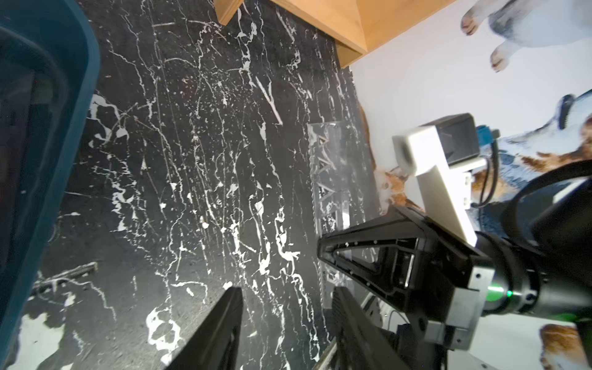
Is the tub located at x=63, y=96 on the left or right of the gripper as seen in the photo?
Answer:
Left.
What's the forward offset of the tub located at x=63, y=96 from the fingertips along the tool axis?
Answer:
115 mm.
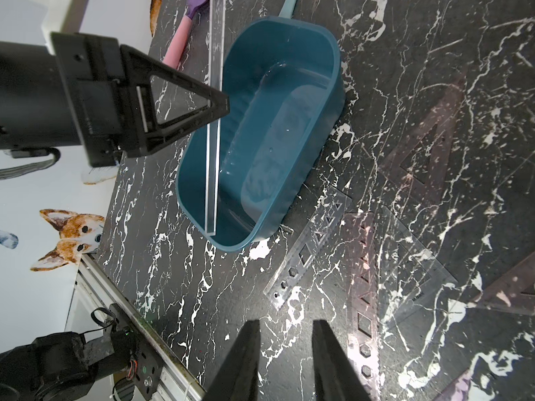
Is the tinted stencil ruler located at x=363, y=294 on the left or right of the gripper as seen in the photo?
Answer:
Right.
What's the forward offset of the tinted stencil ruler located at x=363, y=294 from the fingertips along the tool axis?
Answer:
113 mm.
